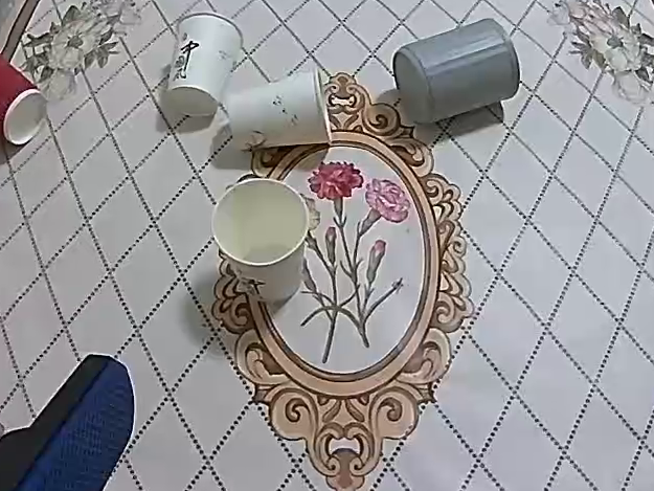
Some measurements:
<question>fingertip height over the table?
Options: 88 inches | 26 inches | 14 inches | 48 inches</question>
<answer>14 inches</answer>
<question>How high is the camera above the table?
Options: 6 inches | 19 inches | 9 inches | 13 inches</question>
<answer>19 inches</answer>
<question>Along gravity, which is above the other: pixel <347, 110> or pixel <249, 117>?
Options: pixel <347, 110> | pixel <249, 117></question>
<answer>pixel <249, 117></answer>
